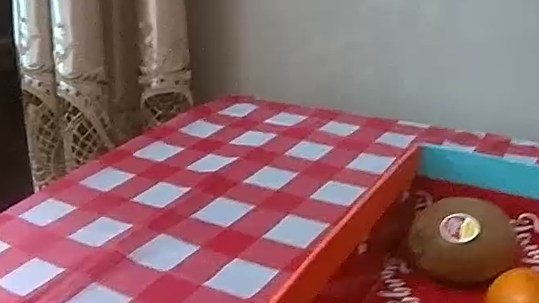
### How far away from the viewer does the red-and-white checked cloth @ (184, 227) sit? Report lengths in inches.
approx. 15.4 inches

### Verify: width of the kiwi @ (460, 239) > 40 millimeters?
yep

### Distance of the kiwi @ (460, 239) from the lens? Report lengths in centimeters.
approx. 31.5 centimeters

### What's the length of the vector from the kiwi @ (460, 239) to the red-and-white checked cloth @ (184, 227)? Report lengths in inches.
approx. 7.2 inches

